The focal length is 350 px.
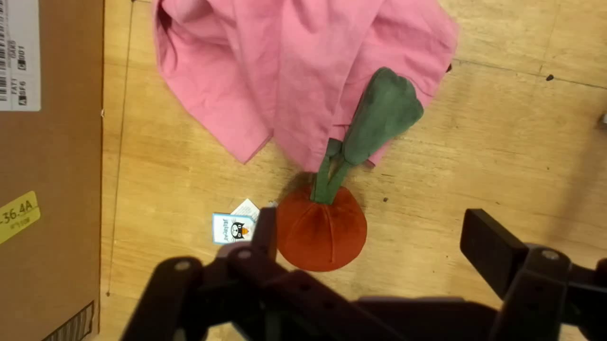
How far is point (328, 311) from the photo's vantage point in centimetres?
8.2

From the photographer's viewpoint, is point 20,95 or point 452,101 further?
point 452,101

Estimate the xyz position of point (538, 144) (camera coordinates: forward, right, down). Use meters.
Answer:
(0.318, 0.213, -0.026)

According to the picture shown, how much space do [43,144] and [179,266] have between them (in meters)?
0.25

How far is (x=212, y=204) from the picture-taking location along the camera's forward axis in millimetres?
354

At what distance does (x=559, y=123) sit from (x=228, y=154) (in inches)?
12.10

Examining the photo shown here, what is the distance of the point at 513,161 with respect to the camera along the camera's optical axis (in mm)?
322

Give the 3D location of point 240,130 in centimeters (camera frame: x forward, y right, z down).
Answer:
(32.5, -6.1, -3.9)

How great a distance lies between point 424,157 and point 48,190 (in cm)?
32.8

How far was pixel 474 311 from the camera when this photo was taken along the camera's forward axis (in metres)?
0.09

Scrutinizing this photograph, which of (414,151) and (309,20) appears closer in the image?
(309,20)

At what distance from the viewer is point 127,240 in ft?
1.21

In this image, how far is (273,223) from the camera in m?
0.14

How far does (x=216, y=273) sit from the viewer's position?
0.11 m

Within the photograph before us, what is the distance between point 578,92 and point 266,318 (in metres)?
0.35

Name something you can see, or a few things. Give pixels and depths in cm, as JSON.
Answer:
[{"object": "turnip toy", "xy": [322, 234], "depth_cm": 28.0}, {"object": "pink shirt", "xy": [294, 70], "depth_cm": 22.5}, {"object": "cardboard box", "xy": [52, 156], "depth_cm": 28.6}, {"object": "paper tag", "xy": [233, 231], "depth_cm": 35.6}]

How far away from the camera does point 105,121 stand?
351mm

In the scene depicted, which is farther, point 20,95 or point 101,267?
point 101,267
